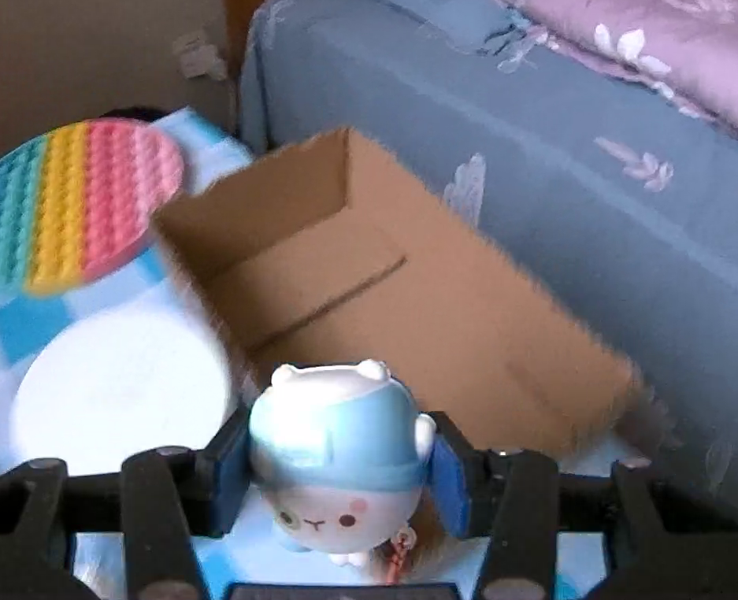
How far is pixel x=721, y=406 from me, looking through this camera? 56.7 cm
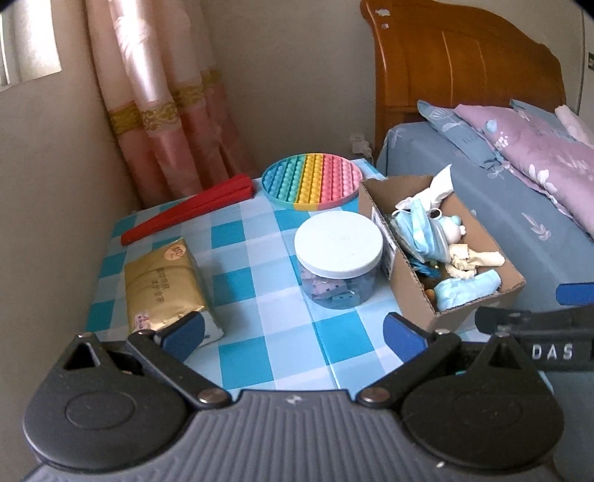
How far is pixel x=214, y=180 from me, looking through this camera? 69.7 cm
